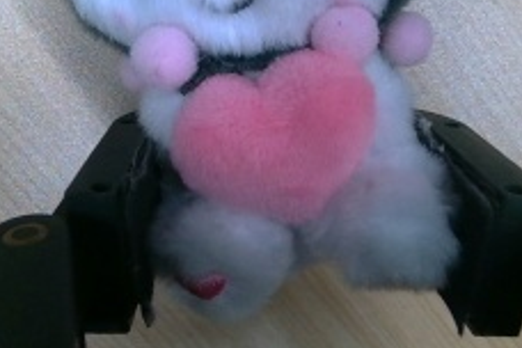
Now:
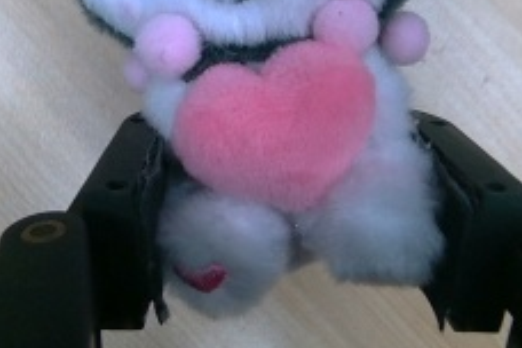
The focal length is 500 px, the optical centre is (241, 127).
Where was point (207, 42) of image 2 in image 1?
moved
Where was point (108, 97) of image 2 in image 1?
hidden
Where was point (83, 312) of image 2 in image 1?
on the gripper
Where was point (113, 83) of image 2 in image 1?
out of view
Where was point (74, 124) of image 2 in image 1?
[50, 39]
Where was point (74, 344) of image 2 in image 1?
on the gripper
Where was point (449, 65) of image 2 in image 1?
out of view
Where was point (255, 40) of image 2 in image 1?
moved
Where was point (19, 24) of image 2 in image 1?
out of view
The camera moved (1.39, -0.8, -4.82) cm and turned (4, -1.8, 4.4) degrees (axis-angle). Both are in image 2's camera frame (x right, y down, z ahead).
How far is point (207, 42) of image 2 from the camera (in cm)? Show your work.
Same point in image 1: it moved, so can't triangulate
Depth ≈ 8.0 cm
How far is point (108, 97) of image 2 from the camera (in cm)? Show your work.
Same point in image 1: hidden, so can't triangulate
Depth ≈ 16.6 cm
